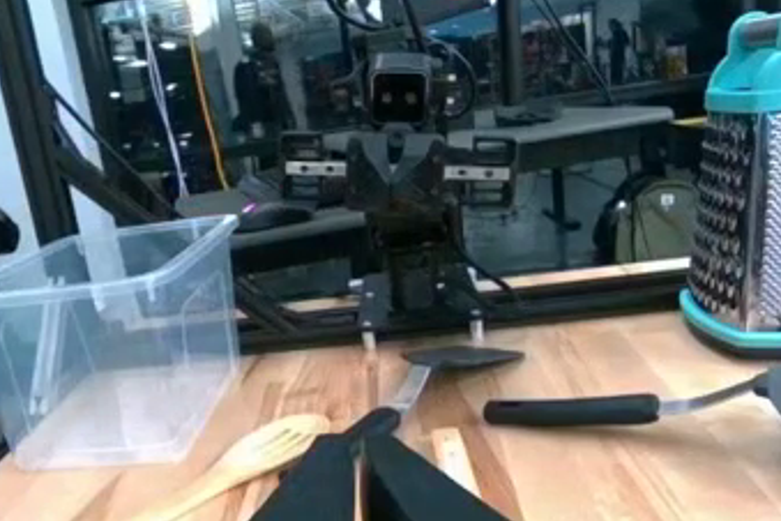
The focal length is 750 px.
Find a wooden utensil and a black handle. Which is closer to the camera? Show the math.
Wooden utensil: pixel (266, 450), depth ≈ 56.2 cm
Black handle: pixel (618, 409), depth ≈ 50.7 cm
Depths: 50.7 < 56.2
Closer: black handle
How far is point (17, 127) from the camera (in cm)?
73.3
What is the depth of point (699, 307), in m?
0.659
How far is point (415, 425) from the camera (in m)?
0.572
